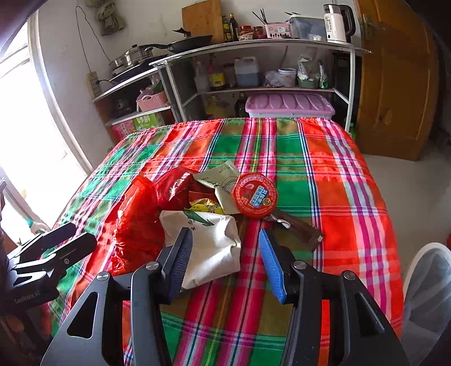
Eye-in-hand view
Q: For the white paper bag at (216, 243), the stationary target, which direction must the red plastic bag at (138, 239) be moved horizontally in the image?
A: right
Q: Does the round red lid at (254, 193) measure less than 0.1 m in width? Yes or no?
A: Yes
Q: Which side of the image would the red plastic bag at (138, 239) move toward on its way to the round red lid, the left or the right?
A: right
